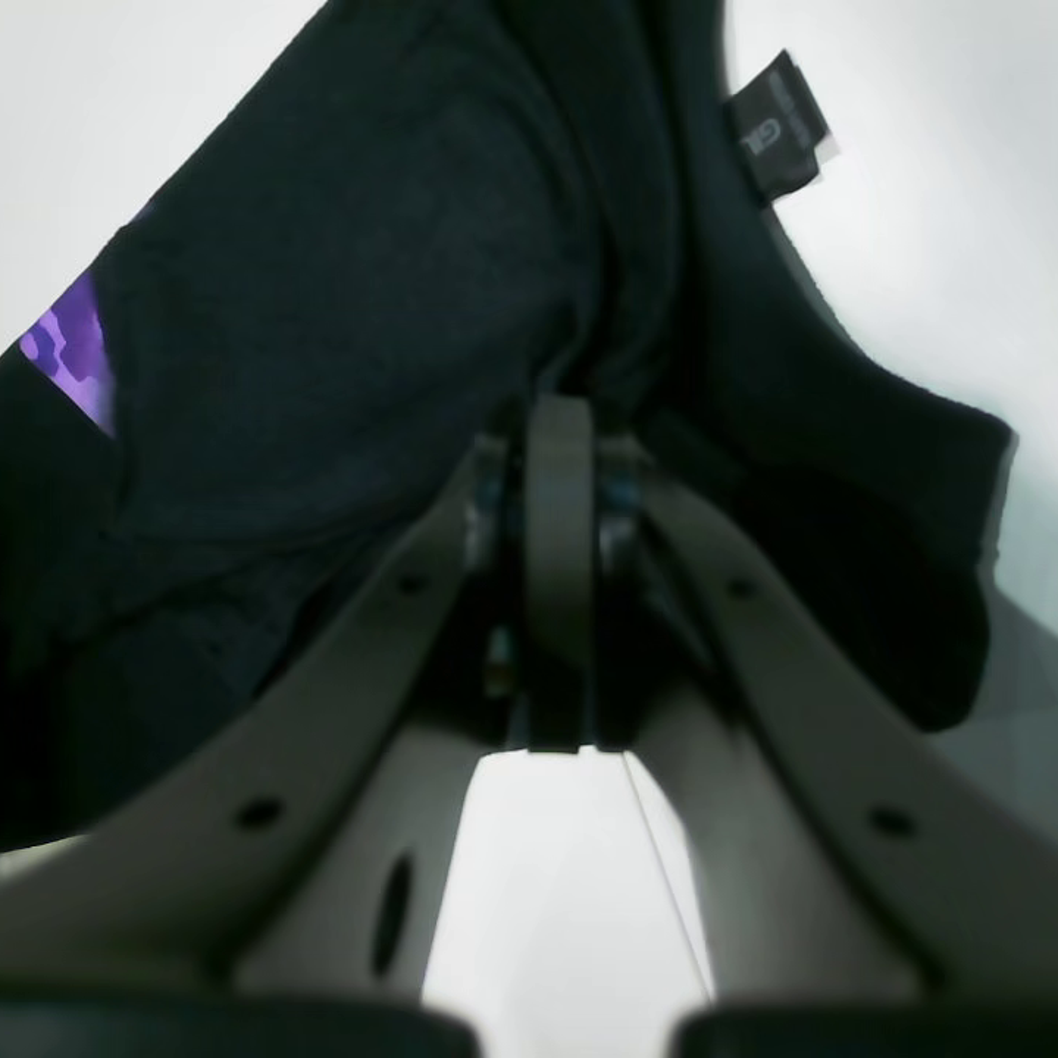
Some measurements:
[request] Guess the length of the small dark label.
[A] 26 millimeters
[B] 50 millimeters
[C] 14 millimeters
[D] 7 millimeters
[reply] A
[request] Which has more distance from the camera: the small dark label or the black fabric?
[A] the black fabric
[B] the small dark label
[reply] A
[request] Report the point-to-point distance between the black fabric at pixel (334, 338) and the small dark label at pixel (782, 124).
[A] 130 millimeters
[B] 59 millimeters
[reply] A
